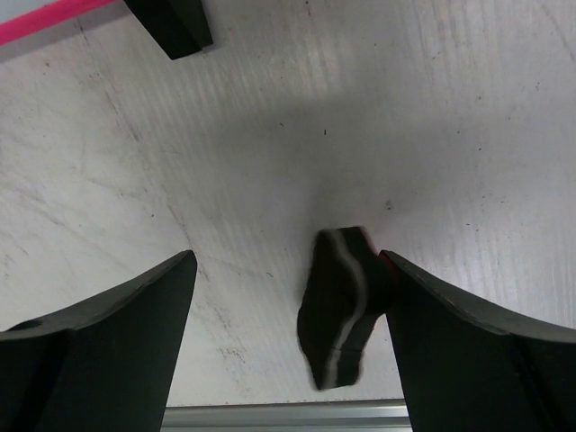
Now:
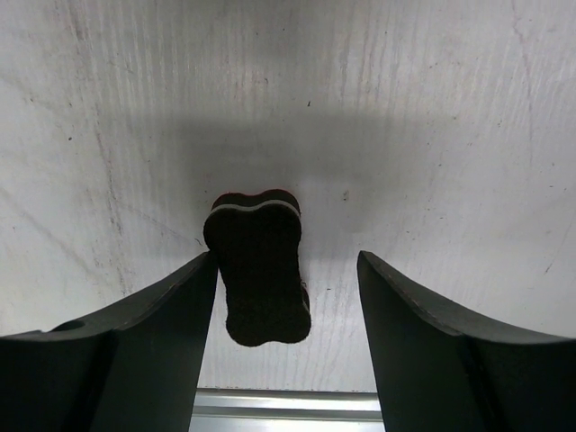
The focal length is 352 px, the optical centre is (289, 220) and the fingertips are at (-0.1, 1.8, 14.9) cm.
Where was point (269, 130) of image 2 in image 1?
[298, 166]
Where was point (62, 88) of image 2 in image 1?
[137, 180]
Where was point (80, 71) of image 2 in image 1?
[145, 164]
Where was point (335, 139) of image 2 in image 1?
[361, 156]
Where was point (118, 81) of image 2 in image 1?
[171, 163]
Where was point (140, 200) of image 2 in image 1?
[215, 250]
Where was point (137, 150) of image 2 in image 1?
[200, 211]
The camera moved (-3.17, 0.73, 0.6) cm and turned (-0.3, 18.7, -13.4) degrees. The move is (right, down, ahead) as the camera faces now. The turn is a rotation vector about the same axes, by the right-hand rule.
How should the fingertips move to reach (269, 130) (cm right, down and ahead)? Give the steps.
Same point in image 1: (298, 166)
Lens distortion: small
Corrected for the turn = (298, 166) rotated by (0.3, -18.7, 13.4) degrees = (194, 152)
Disparity in x = 194 - 269 = -75 px
Pixels from centre = 194 - 289 = -95 px
Depth = (focal length · move right - pixels from centre · move ahead) / disparity = (352 · (-3.17) - (-95) · 0.6) / (-75) = (-1115.84 - (-57)) / (-75) = -1058.84 / (-75) = 14.1 cm
Right of the camera = (x - centre x) · depth / focal length = (269 - 289) · 14.1 / 352 = -0.8 cm
Down from the camera = (y - centre y) · depth / focal length = (130 - 220) · 14.1 / 352 = -3.6 cm
From the fingertips = (right, down, depth) - fingertips = (-0.8, -3.6, 14.1) - (-0.1, 1.8, 14.9) = (-0.7, -5.4, -0.8) cm
Between the fingers? no
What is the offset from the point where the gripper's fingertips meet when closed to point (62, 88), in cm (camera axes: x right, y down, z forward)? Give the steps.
Same point in image 1: (137, 180)
Lens distortion: small
Corrected for the turn = (137, 180) rotated by (0.3, -18.7, 13.4) degrees = (-9, 111)
Disparity in x = -9 - 62 = -71 px
Pixels from centre = -9 - 289 = -298 px
Depth = (focal length · move right - pixels from centre · move ahead) / disparity = (352 · (-3.17) - (-298) · 0.6) / (-71) = (-1115.84 - (-178.8)) / (-71) = -937.04 / (-71) = 13.2 cm
Right of the camera ≈ -8.6 cm
Down from the camera ≈ -5.1 cm
From the fingertips = (right, down, depth) - fingertips = (-8.6, -5.1, 13.2) - (-0.1, 1.8, 14.9) = (-8.5, -6.9, -1.7) cm
Between the fingers? no
